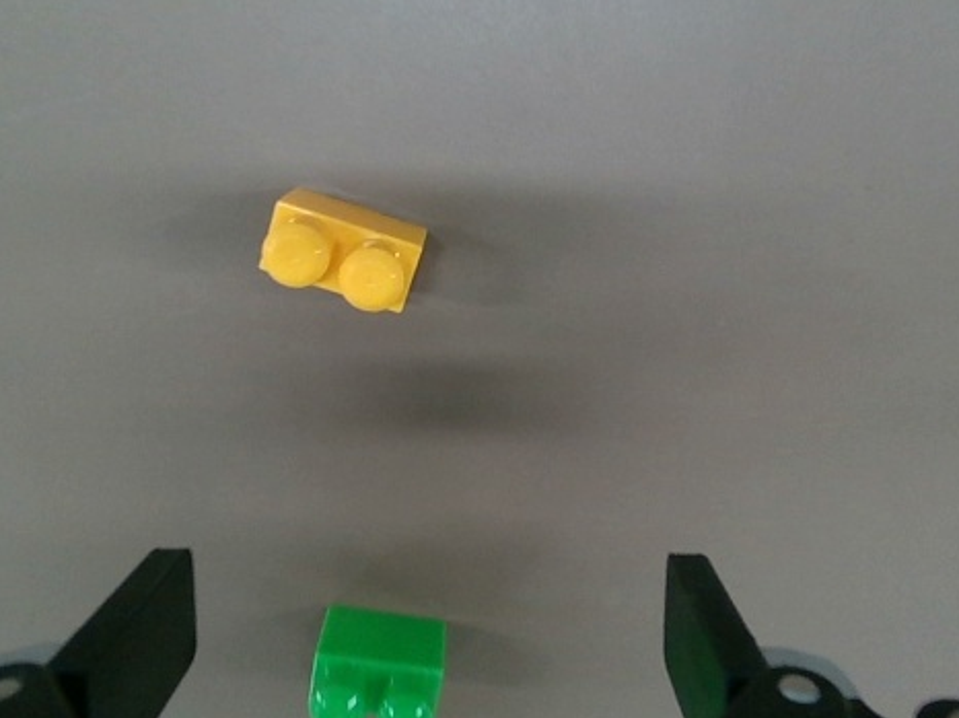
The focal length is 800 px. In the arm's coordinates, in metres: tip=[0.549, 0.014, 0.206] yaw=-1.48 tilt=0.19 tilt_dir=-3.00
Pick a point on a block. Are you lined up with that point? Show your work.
Block: at (328, 243)
Where the gripper would land: (455, 274)
Error right in the picture ≈ -0.050 m
Error up in the picture ≈ 0.027 m
Picture right, in the arm's axes = (cos(yaw), sin(yaw)) = (cos(-1.48), sin(-1.48)) = (0.091, -0.996)
Picture up, in the arm's axes = (-sin(yaw), cos(yaw)) = (0.996, 0.091)
Move = error right × picture right + error up × picture up = -0.050 × (0.091, -0.996) + 0.027 × (0.996, 0.091) = (0.022, 0.052) m
Goal = tip + move = (0.549, 0.014) + (0.022, 0.052) = (0.571, 0.066) m
Length of the move = √(0.022² + 0.052²) = 0.056 m
Lined up (within 0.02 m)? 0.056 ≥ 0.02, so no
